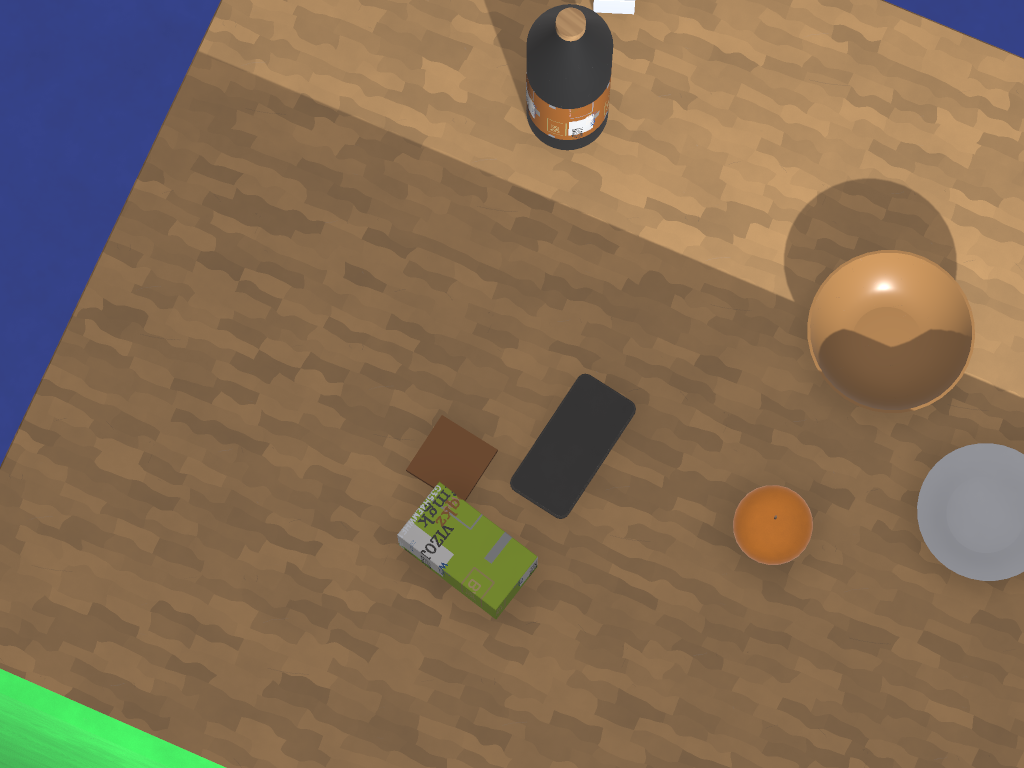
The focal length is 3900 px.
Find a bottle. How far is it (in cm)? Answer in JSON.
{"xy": [568, 76], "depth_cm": 392.6}
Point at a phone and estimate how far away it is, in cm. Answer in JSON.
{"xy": [573, 446], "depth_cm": 408.8}
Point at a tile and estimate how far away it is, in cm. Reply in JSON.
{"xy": [452, 458], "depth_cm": 408.4}
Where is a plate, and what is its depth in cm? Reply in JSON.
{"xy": [976, 511], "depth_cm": 407.6}
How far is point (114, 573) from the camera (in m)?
4.068
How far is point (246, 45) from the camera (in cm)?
419.1
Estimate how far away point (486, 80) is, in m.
4.182
